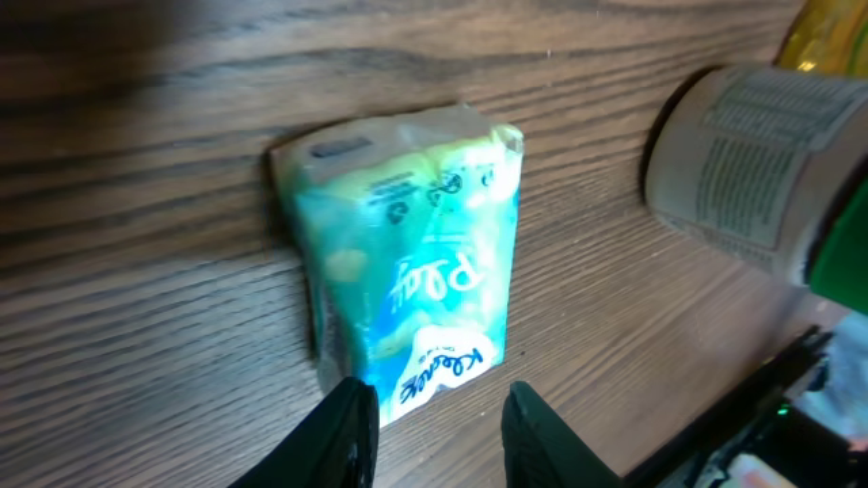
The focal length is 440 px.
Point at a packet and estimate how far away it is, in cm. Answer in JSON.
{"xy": [399, 183], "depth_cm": 8.5}
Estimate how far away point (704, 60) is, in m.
0.163
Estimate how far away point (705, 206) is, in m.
0.152
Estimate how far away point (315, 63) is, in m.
0.092
